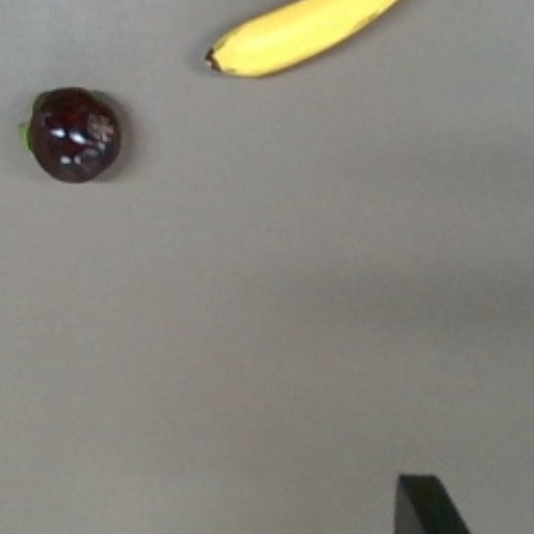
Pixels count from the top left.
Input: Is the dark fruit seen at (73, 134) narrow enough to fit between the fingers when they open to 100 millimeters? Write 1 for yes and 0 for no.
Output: 1
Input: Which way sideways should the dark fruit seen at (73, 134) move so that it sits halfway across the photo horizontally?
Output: right
